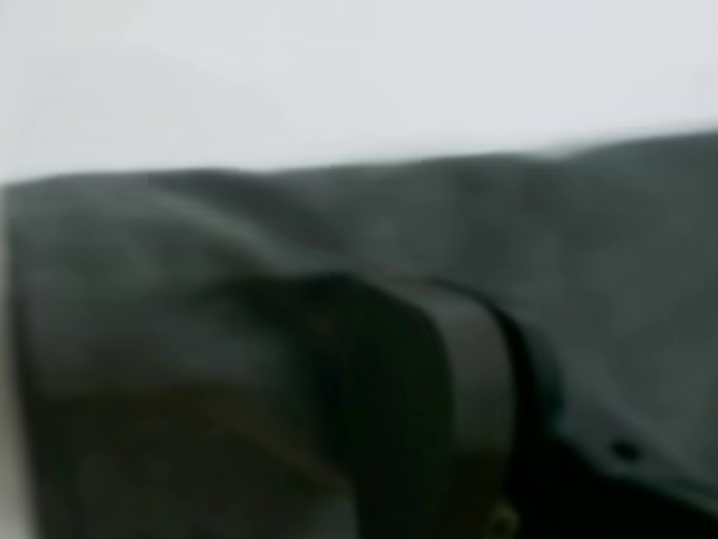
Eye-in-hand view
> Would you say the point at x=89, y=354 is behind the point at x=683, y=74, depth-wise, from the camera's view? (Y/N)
N
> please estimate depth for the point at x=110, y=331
10.4 centimeters
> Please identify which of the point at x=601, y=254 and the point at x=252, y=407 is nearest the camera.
The point at x=252, y=407
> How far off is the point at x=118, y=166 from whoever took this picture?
11.9 centimeters
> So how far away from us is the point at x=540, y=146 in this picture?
13.7 centimeters
